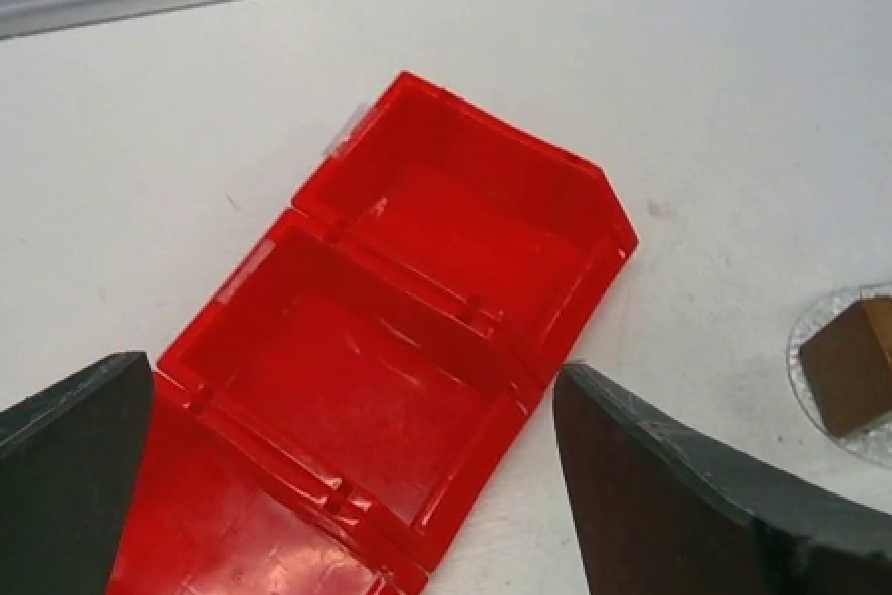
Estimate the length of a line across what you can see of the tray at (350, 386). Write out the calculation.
True size ≈ 17.9 cm
Opposite edges: (191, 324), (473, 501)
Size in the image = √((473 - 191)² + (501 - 324)²) = 333 px
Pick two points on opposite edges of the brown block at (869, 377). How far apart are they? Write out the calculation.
True size ≈ 5.7 cm
Opposite edges: (842, 314), (885, 415)
Size in the image = √((885 - 842)² + (415 - 314)²) = 110 px
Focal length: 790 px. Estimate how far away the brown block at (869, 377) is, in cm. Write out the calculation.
Depth = focal length · true size / size in the image = 790 · 5.7 / 110 = 40.9 cm
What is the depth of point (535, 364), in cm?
44.6
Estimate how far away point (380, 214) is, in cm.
54.1
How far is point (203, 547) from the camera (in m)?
0.45
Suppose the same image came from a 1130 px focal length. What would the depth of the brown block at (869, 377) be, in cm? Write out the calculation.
Depth = focal length · true size / size in the image = 1130 · 5.7 / 110 = 58.6 cm
